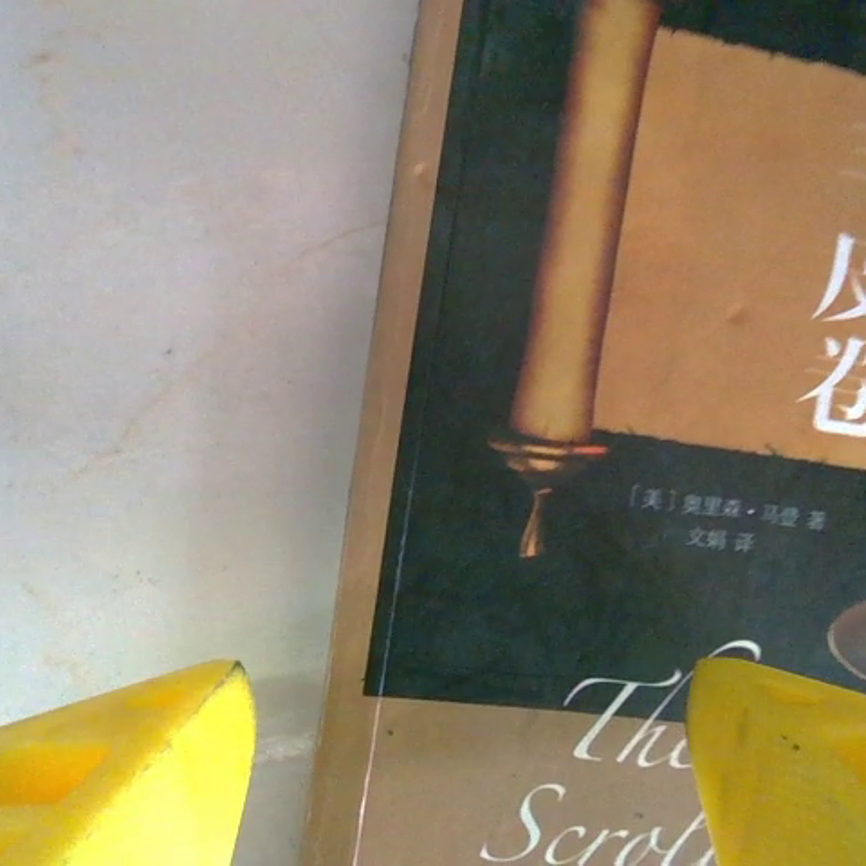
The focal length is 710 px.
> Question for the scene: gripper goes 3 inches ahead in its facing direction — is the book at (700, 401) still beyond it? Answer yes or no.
no
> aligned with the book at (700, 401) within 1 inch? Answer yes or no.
no
